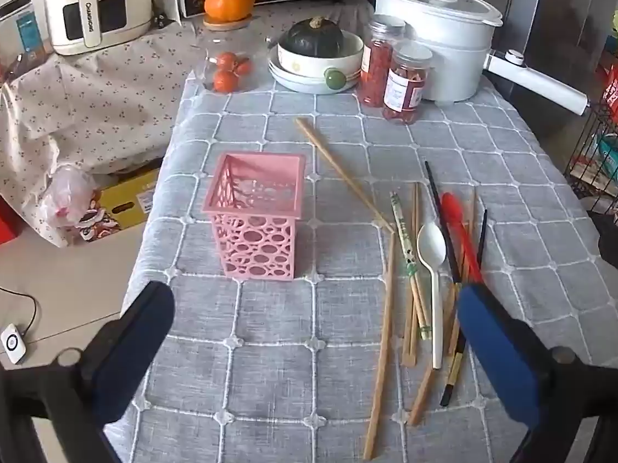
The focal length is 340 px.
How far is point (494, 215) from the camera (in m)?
0.377
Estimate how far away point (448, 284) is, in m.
0.309
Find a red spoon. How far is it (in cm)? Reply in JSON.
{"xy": [452, 214], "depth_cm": 37.2}
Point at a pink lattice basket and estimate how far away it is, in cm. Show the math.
Location: (254, 194)
Edges: (247, 278), (256, 153)
Apparent size = √((256 − 247)² + (278 − 153)²) = 125 px
Physical size ≈ 11.8 cm
Distance = focal length × physical size / apparent size = 340 × 11.8 / 125 = 32.1 cm
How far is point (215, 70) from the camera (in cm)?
53.2
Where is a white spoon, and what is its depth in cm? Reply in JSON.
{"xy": [431, 243], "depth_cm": 34.2}
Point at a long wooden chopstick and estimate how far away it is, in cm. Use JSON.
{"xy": [391, 259], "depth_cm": 32.8}
